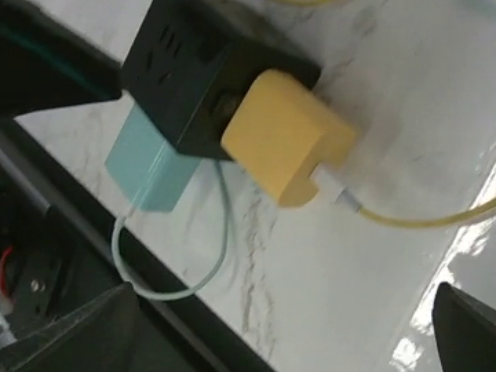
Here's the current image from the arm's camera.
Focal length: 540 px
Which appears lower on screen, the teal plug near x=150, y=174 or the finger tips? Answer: the finger tips
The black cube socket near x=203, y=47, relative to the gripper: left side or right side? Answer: left
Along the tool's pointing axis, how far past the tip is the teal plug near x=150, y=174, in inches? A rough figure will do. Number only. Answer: 4
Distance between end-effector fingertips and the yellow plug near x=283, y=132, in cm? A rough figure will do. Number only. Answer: 9
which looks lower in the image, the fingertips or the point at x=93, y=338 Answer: the point at x=93, y=338
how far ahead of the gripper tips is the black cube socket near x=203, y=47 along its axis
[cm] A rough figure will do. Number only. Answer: 12
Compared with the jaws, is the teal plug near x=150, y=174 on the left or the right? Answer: left
